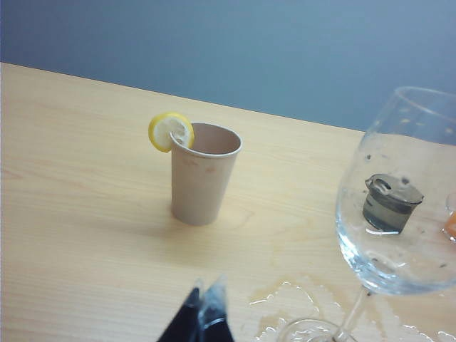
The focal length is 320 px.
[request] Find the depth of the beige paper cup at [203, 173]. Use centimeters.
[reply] 30.6cm from the camera.
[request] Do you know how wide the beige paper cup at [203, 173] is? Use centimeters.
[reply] That'd be about 6.0cm.
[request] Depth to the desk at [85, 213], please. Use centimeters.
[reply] It's about 33.2cm away.
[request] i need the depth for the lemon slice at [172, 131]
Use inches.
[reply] The lemon slice at [172, 131] sits about 12.5in away.
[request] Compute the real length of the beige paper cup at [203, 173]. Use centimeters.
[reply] Around 11.1cm, longest side.
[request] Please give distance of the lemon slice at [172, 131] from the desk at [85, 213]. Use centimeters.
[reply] Roughly 12.3cm.
